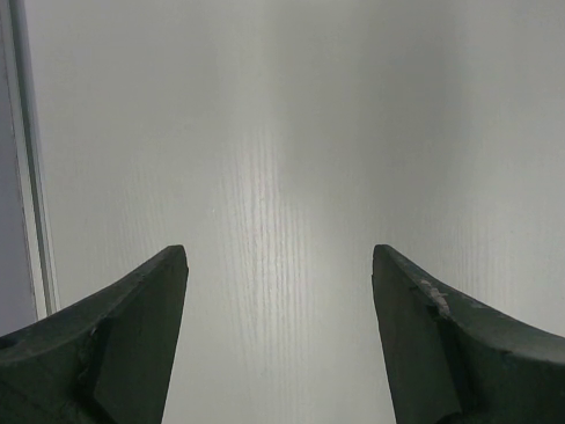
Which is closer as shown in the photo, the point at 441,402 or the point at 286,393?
the point at 441,402

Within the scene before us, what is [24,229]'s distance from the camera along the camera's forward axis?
1.339 feet

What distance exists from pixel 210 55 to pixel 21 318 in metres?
0.293

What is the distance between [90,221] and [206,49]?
0.553 ft

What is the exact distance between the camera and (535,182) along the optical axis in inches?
13.31

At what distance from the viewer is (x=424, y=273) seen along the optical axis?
0.115 metres

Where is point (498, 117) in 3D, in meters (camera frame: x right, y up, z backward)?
(0.161, 0.070, -0.332)

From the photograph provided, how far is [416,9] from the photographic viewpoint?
12.77 inches

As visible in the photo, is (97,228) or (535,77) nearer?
(535,77)

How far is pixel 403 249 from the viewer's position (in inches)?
13.97

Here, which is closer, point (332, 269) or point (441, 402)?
point (441, 402)

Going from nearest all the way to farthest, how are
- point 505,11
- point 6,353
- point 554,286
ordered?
1. point 6,353
2. point 505,11
3. point 554,286

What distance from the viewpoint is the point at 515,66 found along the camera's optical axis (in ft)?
1.068

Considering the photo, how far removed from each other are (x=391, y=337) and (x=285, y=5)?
11.12 inches

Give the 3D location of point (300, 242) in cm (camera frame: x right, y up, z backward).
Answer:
(1.4, -2.4, -36.0)

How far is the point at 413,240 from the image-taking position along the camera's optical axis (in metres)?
0.353

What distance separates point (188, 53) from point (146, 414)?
0.964 ft

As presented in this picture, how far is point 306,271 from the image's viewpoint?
1.194 ft

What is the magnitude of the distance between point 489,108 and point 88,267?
1.123 ft

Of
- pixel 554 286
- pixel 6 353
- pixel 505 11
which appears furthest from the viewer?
pixel 554 286

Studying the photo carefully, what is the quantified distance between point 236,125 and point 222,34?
0.229 ft

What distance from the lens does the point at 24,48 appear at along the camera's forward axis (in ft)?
1.168

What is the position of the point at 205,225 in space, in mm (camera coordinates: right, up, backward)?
(-62, -10, -364)
